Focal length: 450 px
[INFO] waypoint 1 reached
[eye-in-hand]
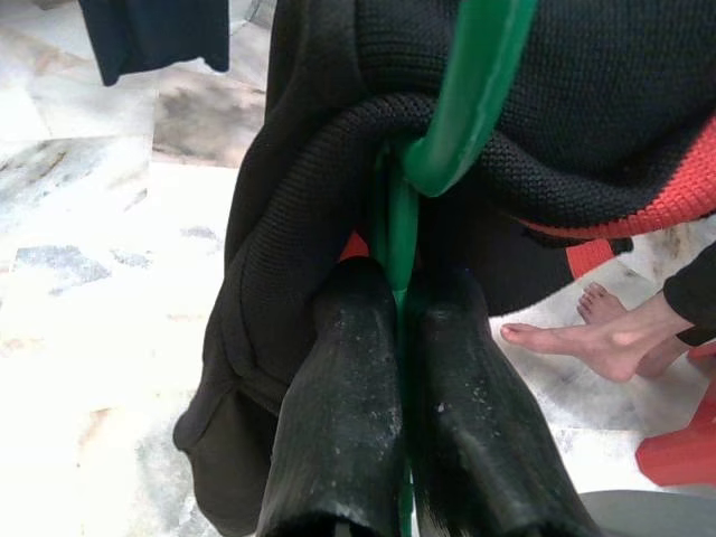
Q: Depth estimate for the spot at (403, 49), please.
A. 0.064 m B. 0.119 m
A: A. 0.064 m
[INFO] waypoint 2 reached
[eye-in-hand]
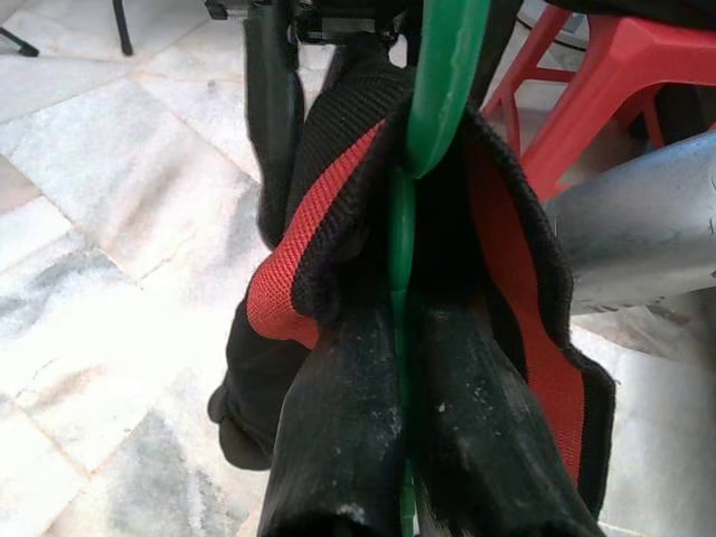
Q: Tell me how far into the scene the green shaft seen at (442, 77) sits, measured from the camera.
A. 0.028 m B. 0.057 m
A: B. 0.057 m
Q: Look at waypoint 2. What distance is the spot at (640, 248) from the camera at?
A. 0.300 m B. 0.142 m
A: A. 0.300 m
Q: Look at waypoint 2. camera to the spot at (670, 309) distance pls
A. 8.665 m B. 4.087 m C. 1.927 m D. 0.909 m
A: D. 0.909 m
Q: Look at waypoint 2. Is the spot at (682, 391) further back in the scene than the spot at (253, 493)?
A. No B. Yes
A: B. Yes
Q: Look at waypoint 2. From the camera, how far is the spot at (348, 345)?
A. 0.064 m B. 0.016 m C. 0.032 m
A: A. 0.064 m
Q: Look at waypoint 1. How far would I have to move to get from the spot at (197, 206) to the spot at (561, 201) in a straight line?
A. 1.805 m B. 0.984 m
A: B. 0.984 m
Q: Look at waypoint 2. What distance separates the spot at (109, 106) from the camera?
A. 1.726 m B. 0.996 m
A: B. 0.996 m
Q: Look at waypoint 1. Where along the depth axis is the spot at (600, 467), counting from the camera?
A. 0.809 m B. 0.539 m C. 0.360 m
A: A. 0.809 m
